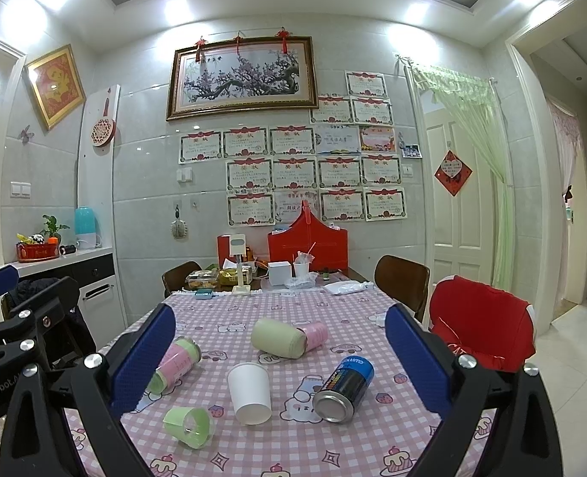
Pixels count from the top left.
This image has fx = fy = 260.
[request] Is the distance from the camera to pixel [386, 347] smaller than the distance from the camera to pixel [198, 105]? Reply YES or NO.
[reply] YES
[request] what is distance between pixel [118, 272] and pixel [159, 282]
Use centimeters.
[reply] 33
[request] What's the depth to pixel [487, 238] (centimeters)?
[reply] 184
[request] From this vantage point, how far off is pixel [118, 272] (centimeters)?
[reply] 151
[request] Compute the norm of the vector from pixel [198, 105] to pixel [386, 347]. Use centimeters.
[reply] 163
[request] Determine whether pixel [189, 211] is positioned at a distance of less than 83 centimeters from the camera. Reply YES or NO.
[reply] NO
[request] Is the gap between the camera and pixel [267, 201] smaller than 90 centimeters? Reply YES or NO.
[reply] NO
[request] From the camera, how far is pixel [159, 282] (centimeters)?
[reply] 154
